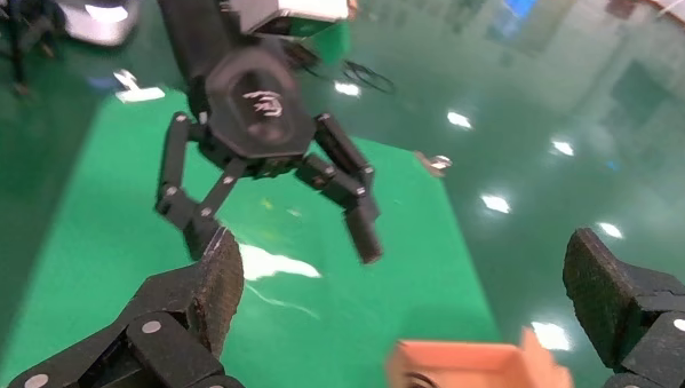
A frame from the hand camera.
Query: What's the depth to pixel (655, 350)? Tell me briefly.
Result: The depth is 87 millimeters.
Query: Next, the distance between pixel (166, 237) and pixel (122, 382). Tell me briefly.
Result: Looks like 565 millimeters.
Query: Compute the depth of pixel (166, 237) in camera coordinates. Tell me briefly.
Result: 629 millimeters from the camera.
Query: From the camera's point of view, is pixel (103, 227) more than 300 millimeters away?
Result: Yes.
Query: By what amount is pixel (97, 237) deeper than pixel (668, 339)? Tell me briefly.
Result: About 506 millimeters further away.
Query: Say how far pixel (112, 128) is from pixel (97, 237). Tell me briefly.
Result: Around 210 millimeters, point to point.
